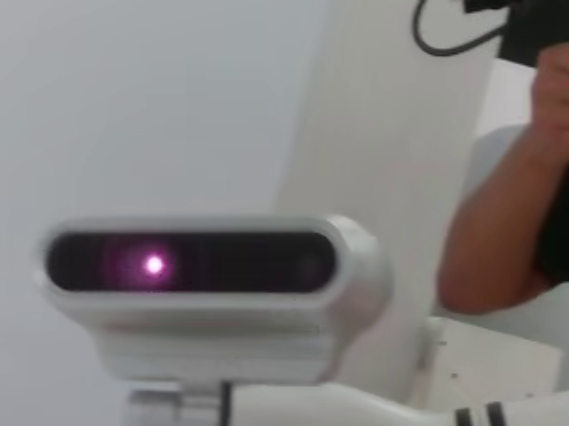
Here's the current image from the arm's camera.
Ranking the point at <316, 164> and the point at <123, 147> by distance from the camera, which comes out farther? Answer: The point at <316, 164>
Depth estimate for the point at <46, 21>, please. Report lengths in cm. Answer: 70.7cm
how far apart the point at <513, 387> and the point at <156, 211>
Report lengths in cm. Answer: 100.2cm
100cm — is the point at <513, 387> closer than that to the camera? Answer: No
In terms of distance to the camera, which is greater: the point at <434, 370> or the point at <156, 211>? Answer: The point at <434, 370>
